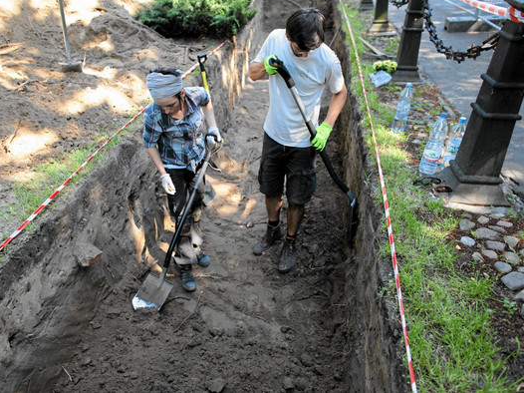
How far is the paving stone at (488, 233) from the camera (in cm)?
296.1
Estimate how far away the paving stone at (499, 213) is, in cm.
316.4
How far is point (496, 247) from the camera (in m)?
2.848
